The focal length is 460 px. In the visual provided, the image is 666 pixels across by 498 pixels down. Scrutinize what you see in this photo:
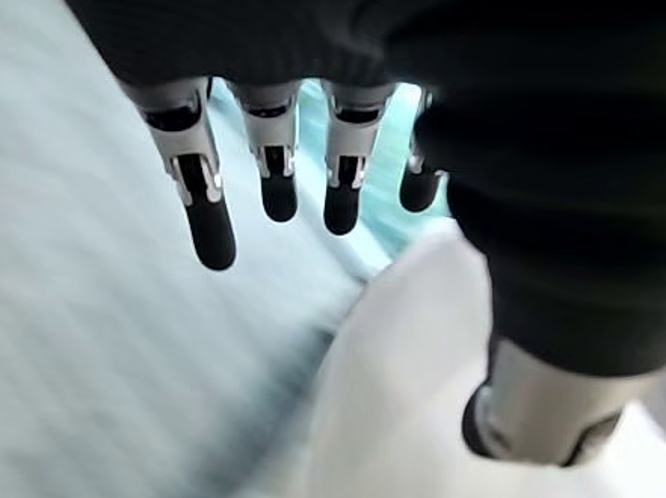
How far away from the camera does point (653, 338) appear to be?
0.209 ft

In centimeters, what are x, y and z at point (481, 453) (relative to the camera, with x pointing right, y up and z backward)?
(3.1, -4.3, -9.7)

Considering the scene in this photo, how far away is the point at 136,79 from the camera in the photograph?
0.09 m

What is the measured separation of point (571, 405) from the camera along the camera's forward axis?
7.4cm

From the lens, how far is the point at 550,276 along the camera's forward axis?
6.3cm

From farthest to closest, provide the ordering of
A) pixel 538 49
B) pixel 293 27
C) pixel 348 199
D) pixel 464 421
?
pixel 348 199 → pixel 464 421 → pixel 293 27 → pixel 538 49

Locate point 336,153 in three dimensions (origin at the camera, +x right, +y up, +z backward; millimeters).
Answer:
(1, 33, -160)

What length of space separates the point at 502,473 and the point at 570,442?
5.62 inches

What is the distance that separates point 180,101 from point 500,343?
8.7 centimetres

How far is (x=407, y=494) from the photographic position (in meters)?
0.21

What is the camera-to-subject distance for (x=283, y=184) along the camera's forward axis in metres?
0.18

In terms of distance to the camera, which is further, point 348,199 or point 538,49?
point 348,199

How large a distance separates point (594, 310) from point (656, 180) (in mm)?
19

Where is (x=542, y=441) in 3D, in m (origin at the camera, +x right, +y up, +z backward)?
(0.037, -0.034, -0.083)

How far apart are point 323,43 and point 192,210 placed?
0.09 meters

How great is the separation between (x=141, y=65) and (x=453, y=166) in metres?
0.06

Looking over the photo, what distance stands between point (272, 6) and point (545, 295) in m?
0.06

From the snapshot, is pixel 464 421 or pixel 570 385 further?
pixel 464 421

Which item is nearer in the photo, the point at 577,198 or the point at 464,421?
the point at 577,198

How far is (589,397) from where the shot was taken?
0.07m

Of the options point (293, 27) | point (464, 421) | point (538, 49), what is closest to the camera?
point (538, 49)

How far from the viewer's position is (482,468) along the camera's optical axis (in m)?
0.21

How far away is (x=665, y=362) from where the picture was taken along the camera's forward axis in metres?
0.07
